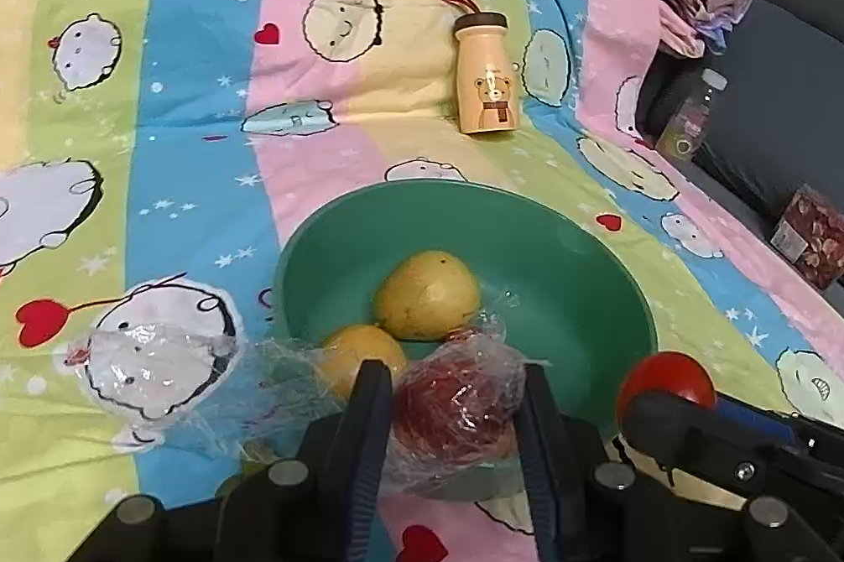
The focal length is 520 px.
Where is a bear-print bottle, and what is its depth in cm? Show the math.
Location: (487, 73)
Opposite edges: (454, 76), (512, 69)
Size in pixels = √((512 - 454)² + (76 - 69)²) = 58 px
True size ≈ 6.7 cm
Distance = focal length · true size / size in pixels = 520 · 6.7 / 58 = 60.1 cm
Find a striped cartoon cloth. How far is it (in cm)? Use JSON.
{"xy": [63, 169], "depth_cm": 35.8}
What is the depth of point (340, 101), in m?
0.55
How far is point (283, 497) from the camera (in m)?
0.07
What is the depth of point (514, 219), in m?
0.35
